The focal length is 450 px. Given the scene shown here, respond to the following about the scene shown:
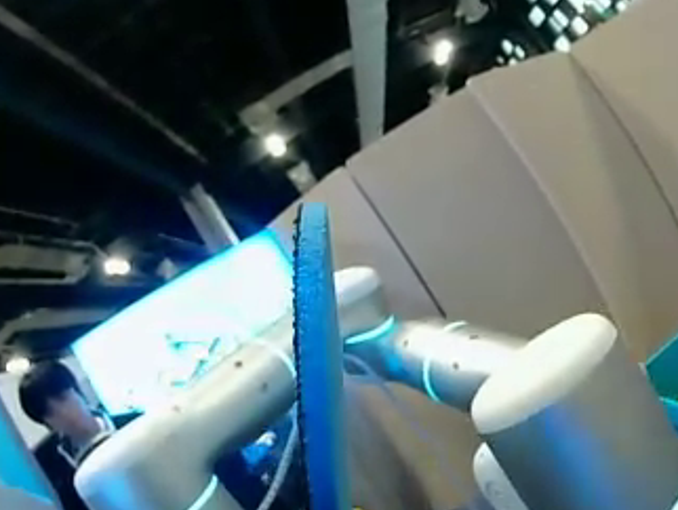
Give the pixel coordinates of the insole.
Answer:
(314, 361)

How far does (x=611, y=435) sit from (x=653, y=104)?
2.421 m

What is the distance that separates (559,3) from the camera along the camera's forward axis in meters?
4.164

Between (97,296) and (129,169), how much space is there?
1866mm

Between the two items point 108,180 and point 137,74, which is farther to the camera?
point 108,180

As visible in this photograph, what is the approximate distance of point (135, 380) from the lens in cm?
166.0

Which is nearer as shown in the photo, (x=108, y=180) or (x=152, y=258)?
(x=108, y=180)

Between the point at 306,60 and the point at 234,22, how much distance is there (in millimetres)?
1222

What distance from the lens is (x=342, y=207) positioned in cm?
207.0

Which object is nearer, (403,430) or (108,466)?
(108,466)

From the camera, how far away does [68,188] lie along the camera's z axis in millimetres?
4523

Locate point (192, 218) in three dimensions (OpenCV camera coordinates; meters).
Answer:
(-1.984, -0.559, 5.861)

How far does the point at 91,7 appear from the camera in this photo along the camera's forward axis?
3009 mm

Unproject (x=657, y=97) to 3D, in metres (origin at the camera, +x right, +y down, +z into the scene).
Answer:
(1.625, -0.927, 1.785)

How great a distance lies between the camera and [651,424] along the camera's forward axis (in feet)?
0.550

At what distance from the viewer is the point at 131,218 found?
5.598m

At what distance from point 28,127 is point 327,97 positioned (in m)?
3.657

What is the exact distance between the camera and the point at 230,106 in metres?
5.172
